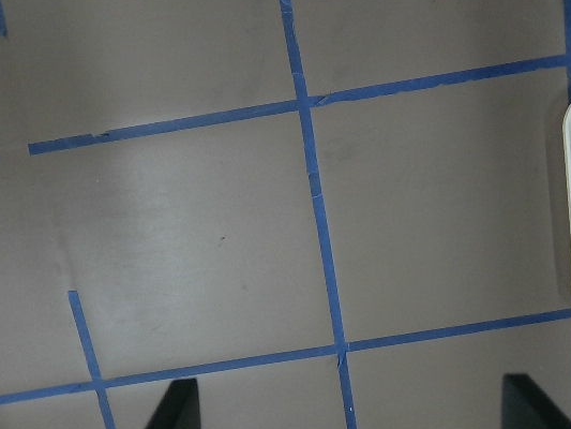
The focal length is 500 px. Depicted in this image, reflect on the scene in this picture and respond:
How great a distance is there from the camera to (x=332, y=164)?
0.451 metres

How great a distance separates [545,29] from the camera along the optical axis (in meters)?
0.415

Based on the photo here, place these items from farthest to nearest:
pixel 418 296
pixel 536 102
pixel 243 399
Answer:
pixel 243 399, pixel 418 296, pixel 536 102

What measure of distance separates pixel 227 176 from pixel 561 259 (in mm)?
325

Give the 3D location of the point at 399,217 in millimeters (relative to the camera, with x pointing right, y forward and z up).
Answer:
(106, 460, -3)

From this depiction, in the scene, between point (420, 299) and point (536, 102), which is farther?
point (420, 299)

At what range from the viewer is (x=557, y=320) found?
1.565 ft

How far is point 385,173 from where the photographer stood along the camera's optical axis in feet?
1.479

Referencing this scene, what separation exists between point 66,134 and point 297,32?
224mm

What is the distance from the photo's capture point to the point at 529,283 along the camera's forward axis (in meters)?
0.470

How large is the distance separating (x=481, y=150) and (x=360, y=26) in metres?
0.154

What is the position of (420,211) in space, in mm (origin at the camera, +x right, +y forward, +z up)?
(125, 458, 2)

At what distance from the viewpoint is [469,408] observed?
0.503 meters

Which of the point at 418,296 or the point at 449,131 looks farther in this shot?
the point at 418,296

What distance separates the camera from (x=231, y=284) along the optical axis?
1.582ft

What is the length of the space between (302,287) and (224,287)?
0.075 metres

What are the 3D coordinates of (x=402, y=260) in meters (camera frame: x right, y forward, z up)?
(0.111, 0.469, -0.043)

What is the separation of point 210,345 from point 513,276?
303 mm

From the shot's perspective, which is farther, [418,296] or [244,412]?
[244,412]

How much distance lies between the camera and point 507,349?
1.597 feet

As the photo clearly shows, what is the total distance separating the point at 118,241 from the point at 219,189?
4.28 inches

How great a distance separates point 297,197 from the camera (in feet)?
1.508

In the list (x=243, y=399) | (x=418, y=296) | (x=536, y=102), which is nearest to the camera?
(x=536, y=102)
